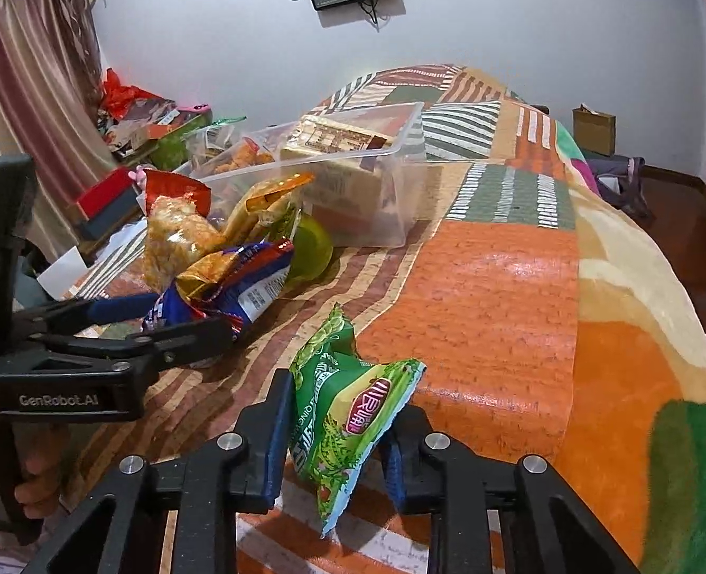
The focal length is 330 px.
In the depth comparison of the spot at [260, 80] and the spot at [318, 132], the closer one is the spot at [318, 132].
The estimated distance from the spot at [318, 132] to the spot at [301, 149] is 0.7 inches.
Comparing the spot at [519, 404] and the spot at [447, 31], the smaller distance from the camera belongs to the spot at [519, 404].
When the spot at [259, 85] and the spot at [248, 323] are compared by camera distance, the farther is the spot at [259, 85].
The spot at [301, 149] has a depth from the camera of 7.8 inches.
